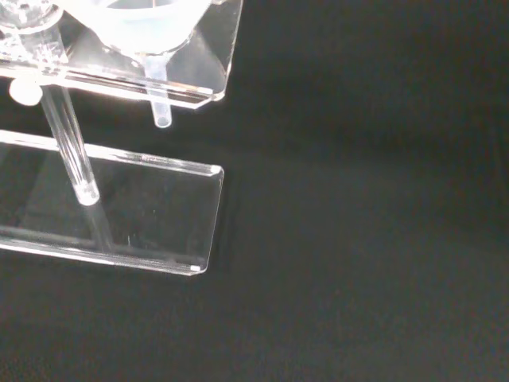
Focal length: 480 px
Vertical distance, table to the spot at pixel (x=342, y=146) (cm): 0.0
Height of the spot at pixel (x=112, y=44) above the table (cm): 18.9
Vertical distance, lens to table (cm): 34.4
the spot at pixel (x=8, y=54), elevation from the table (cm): 18.0
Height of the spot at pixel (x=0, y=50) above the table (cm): 18.0
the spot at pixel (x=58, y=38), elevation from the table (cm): 18.2
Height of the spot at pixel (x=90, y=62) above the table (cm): 18.2
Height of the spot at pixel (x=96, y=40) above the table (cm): 18.4
